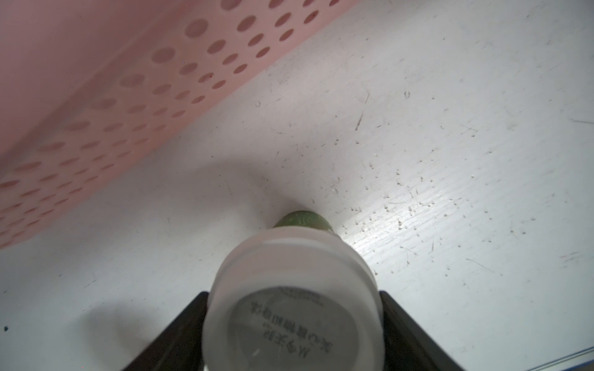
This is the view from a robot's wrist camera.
The white counter at pixel (450, 128) lies at roughly 0.130 metres from the camera.
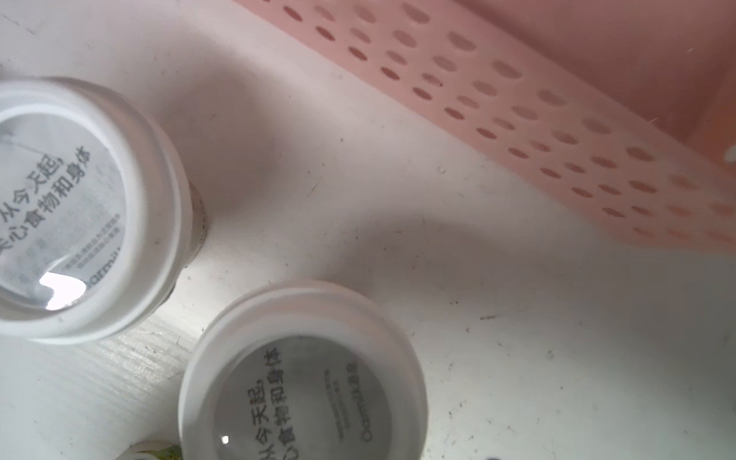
The table at pixel (600, 394) lies at roughly 0.197 metres from the camera.
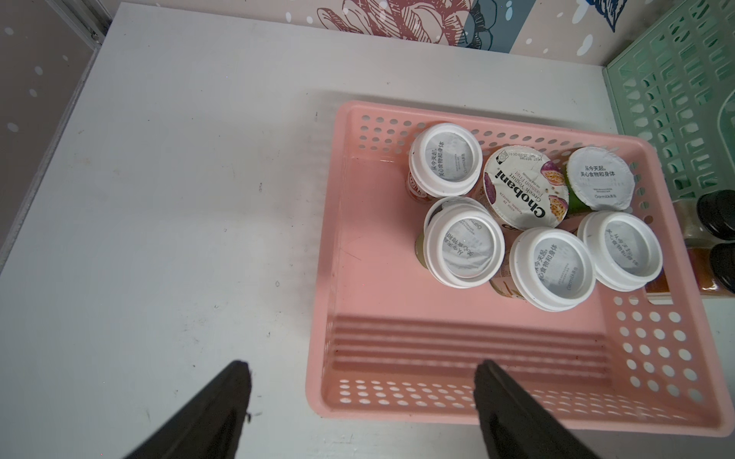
The spot at (224, 99) lies at roughly 0.341 metres from the camera.
